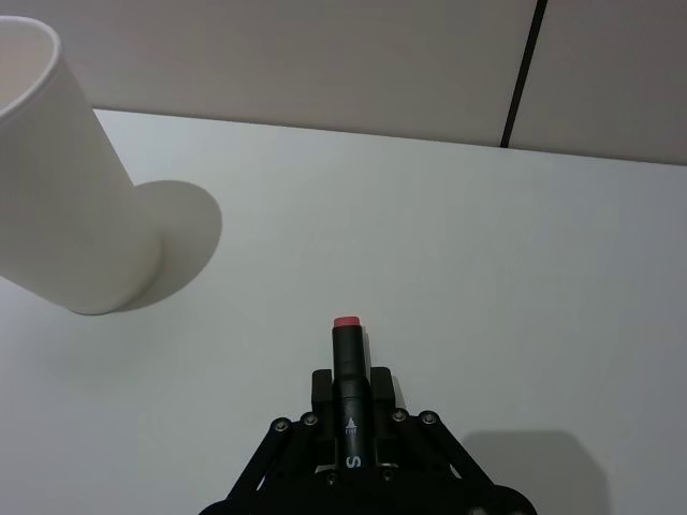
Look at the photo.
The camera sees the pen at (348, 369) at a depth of 160 mm.
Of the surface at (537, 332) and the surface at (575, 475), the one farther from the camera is the surface at (537, 332).
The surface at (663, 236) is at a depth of 202 mm.
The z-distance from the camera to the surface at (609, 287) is 194 mm.
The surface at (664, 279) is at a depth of 193 mm.
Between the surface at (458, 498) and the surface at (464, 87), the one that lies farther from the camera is the surface at (464, 87).
